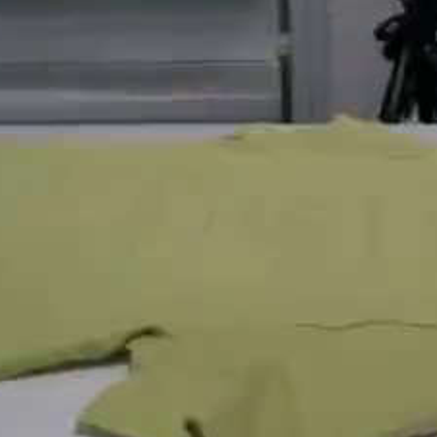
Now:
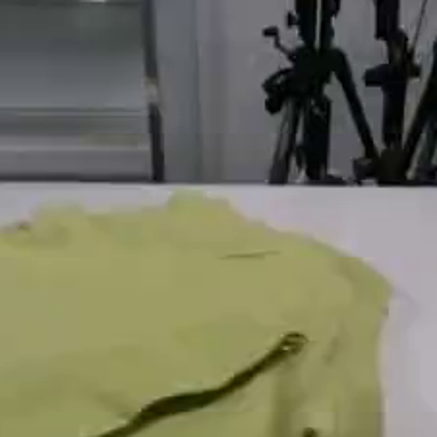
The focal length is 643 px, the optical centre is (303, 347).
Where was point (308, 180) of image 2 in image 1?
[423, 122]
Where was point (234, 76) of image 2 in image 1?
[345, 24]
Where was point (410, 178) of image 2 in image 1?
out of view
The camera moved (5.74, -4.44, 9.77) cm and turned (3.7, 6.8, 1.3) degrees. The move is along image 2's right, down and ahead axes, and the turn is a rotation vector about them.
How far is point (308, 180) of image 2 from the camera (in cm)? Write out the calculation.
In image 1: (423, 122)
Lens distortion: small
Without the rotation = (423, 122) rotated by (-3.7, -6.8, -1.3) degrees = (339, 169)
Disparity in x = 339 - 308 = 31 px
Pixels from centre = 339 - 303 = 36 px
Depth = (focal length × move right - pixels from centre × move ahead) / disparity = (643 × 5.74 - 36 × 9.77) / 31 = (3690.82 - 351.72) / 31 = 3339.1 / 31 = 107.7 cm
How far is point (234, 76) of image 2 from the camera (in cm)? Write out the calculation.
In image 1: (345, 24)
Lens distortion: small
Without the rotation = (345, 24) rotated by (-3.7, -6.8, -1.3) degrees = (262, 74)
Disparity in x = 262 - 234 = 28 px
Pixels from centre = 262 - 303 = -41 px
Depth = (focal length × move right - pixels from centre × move ahead) / disparity = (643 × 5.74 - (-41) × 9.77) / 28 = (3690.82 - (-400.57)) / 28 = 4091.39 / 28 = 146.1 cm
